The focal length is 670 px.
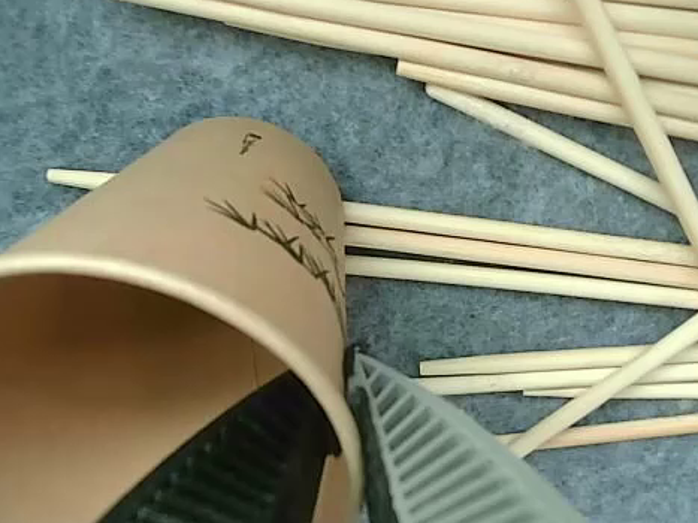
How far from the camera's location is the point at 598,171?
0.561 ft

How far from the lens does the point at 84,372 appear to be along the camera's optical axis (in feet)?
0.488

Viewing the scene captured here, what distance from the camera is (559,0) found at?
0.496 feet

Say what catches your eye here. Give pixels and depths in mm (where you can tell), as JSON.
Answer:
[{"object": "brown paper cup", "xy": [118, 327]}, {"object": "wooden chopsticks", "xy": [595, 73], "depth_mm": 158}]

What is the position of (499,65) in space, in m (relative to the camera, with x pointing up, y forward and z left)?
(0.046, 0.158, -0.036)

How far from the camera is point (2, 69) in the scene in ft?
0.587

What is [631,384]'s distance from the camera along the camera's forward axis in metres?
0.194

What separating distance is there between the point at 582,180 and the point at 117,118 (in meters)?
0.123

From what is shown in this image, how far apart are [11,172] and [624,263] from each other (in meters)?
0.169

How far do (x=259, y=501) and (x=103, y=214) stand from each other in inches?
1.97

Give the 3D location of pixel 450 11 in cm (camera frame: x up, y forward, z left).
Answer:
(5.8, 15.5, -2.3)

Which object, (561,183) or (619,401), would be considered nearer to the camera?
(561,183)

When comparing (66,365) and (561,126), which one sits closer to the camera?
(66,365)

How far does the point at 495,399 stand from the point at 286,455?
0.112 m

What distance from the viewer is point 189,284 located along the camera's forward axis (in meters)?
0.093

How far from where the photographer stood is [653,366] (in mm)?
186

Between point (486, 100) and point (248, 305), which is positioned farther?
point (486, 100)

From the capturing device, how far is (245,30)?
16.8cm
